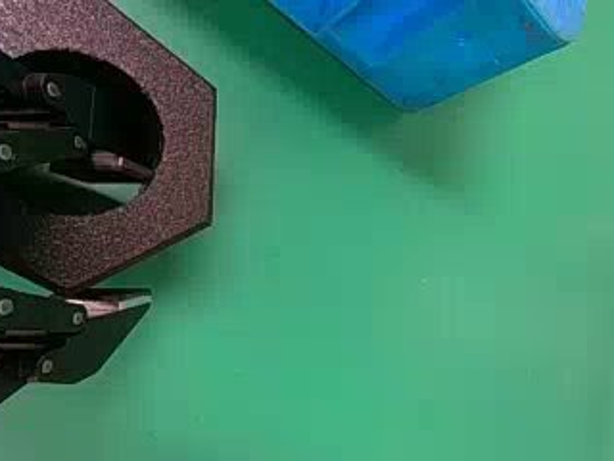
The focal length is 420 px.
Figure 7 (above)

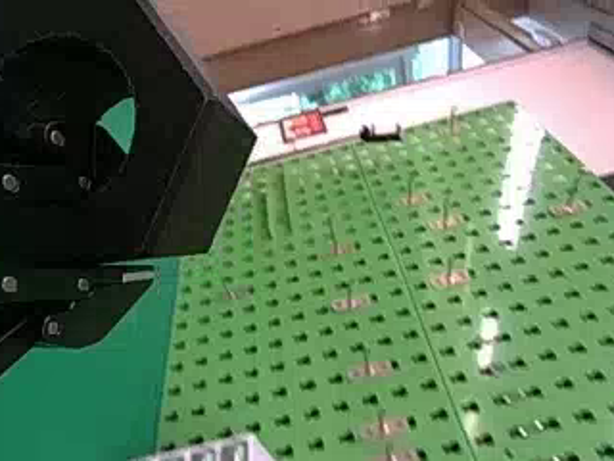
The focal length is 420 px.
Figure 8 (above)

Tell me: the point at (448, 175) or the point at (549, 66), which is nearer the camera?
The point at (448, 175)

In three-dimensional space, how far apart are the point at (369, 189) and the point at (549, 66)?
1.005 meters

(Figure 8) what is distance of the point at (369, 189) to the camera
1.055 meters

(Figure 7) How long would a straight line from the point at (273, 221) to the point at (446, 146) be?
0.131 meters

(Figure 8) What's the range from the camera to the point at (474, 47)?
2.168 meters

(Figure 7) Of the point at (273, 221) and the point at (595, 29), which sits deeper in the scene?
The point at (595, 29)

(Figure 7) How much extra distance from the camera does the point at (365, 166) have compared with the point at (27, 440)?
0.081 meters

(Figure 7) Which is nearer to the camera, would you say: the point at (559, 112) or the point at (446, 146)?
The point at (446, 146)

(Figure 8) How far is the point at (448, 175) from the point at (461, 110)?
0.521 meters

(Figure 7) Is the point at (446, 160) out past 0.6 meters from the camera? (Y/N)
N

